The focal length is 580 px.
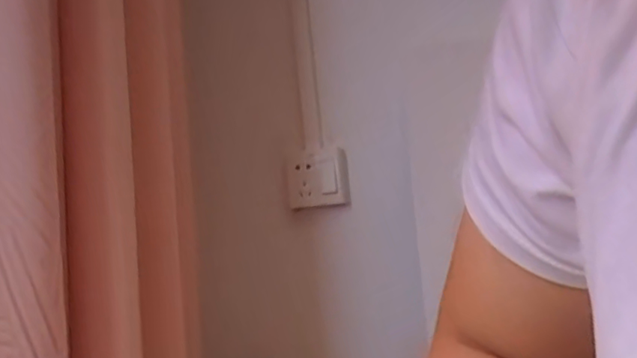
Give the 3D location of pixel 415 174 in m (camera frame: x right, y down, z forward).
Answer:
(0.157, -0.007, 0.933)

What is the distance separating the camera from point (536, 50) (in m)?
0.201

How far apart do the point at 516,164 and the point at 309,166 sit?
662mm

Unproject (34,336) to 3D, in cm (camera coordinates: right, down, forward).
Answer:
(-23.1, 12.9, 47.1)

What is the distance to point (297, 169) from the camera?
2.922 feet

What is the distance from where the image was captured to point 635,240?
0.167 meters

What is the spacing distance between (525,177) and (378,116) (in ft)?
2.505

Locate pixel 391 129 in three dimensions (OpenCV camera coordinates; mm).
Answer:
(121, -81, 959)

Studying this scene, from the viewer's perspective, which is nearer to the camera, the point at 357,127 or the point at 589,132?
the point at 589,132

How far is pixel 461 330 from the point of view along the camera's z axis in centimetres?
31.4

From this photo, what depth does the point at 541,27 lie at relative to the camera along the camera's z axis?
197 mm

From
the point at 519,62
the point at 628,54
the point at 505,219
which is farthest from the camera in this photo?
the point at 505,219

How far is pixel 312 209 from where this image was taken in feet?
2.889

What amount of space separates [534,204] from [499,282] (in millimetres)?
76

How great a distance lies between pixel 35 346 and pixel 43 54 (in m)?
0.244

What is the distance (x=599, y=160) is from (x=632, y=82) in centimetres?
2.6

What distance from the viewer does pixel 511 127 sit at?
0.221m

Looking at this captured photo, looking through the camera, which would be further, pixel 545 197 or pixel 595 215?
pixel 545 197

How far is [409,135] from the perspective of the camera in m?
0.964

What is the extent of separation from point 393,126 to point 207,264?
0.379 m

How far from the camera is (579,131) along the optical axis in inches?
7.42

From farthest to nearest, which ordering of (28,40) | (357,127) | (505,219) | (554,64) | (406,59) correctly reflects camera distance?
(406,59), (357,127), (28,40), (505,219), (554,64)

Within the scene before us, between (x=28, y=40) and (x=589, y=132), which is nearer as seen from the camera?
(x=589, y=132)
